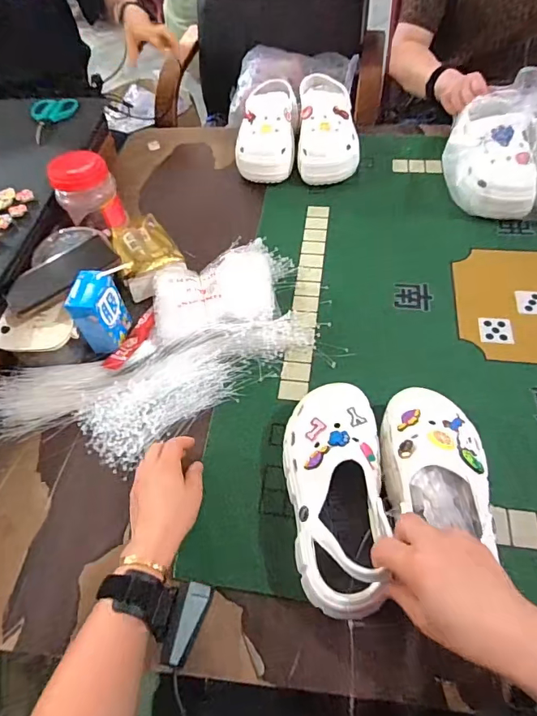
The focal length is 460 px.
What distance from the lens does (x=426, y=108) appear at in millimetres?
1100

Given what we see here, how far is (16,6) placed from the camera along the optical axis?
1.044 meters

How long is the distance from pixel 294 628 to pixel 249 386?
0.288 m

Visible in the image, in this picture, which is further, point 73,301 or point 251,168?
point 251,168

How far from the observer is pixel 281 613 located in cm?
47.0

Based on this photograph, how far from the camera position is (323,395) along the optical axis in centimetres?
52.8

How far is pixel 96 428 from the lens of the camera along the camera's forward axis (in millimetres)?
594

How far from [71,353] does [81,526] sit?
0.813 ft

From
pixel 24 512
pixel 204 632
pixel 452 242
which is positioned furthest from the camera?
pixel 452 242

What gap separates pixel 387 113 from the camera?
120.1cm

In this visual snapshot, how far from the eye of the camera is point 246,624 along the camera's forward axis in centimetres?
46.8

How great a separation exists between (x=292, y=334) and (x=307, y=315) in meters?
0.044

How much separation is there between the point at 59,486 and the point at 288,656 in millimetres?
327

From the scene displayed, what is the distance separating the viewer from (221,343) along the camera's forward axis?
63.4cm

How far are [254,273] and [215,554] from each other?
0.390m

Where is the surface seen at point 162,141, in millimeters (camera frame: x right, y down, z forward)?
(-230, -469, 991)

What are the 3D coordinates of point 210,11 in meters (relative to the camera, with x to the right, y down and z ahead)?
(-0.165, -0.987, 1.304)

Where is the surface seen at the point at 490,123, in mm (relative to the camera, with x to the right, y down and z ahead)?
(368, -388, 758)

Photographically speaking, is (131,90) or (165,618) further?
(131,90)

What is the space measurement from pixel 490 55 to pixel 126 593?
119.8 centimetres

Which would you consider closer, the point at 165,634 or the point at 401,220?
the point at 165,634

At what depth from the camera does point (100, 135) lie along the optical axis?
874mm

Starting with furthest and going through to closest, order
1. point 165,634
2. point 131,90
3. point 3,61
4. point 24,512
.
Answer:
point 131,90, point 3,61, point 24,512, point 165,634
